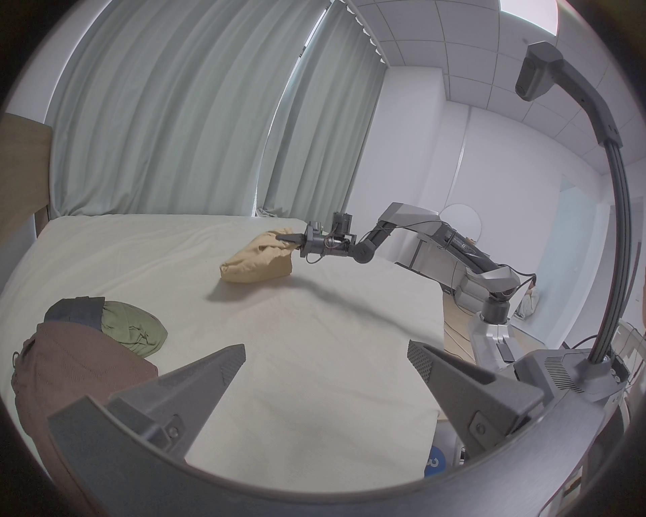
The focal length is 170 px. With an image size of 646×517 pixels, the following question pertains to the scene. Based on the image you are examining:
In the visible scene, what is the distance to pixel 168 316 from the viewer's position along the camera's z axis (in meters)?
0.277

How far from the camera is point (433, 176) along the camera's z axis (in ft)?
7.245

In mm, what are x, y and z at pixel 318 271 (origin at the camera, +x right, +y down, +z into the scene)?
(-17, 54, 717)

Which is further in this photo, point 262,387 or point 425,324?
point 425,324

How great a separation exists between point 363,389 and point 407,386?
10.8 cm

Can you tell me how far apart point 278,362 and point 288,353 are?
0.031 metres

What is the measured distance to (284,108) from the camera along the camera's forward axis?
3.603 feet

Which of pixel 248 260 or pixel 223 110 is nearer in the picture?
pixel 248 260

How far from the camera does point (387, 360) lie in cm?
36.3

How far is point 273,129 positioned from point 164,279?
1.321m

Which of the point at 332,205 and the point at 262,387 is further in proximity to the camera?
the point at 332,205

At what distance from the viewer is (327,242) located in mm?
481

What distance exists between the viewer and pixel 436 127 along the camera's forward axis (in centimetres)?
186.7

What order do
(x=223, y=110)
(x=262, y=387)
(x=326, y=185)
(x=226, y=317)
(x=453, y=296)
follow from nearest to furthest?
(x=262, y=387) → (x=226, y=317) → (x=223, y=110) → (x=326, y=185) → (x=453, y=296)

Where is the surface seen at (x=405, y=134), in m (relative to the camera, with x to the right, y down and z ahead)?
(1.048, -1.563, 1.792)

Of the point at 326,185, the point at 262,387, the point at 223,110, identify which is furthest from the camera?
the point at 326,185

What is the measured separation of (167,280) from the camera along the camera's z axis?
14.29 inches

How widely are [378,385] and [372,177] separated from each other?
89.87 inches

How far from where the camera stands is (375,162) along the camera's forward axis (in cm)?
203.7

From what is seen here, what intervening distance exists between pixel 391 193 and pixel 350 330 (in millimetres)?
2047

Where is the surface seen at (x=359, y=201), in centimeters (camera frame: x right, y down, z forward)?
(47.9, -75.8, 222.8)

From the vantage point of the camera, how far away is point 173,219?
2.560 feet

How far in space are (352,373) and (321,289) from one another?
1.028ft
